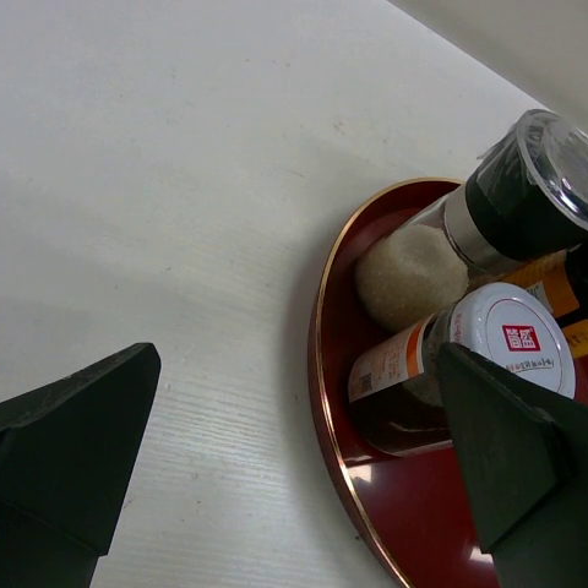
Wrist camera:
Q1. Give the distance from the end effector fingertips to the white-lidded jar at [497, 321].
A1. Around 0.092 m

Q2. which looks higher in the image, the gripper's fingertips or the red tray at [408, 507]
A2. The gripper's fingertips

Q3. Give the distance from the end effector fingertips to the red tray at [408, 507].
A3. Around 0.147 m

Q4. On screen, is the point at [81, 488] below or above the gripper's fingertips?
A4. Below

